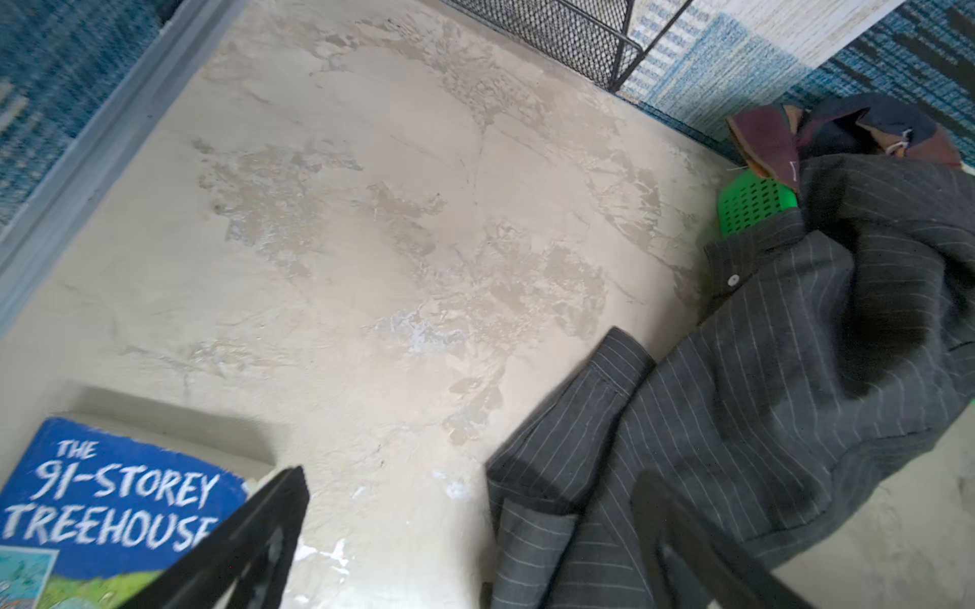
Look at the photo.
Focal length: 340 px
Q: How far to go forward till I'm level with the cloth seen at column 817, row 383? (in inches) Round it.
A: 5 inches.
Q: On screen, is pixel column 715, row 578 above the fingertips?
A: No.
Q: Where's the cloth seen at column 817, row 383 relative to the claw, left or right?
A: Right.
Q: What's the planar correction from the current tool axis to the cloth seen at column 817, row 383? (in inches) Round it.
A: 10 inches right / 3 inches down.
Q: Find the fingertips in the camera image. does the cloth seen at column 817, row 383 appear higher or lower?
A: Higher.
